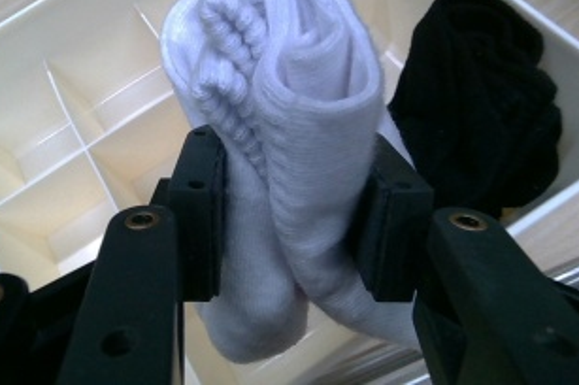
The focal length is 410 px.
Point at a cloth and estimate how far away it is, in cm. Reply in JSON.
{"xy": [476, 112], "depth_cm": 13.2}
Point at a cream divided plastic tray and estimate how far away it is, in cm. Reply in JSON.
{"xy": [23, 142], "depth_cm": 24.7}
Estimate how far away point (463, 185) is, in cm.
13.4
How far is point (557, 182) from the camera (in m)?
0.150
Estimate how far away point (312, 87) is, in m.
0.080
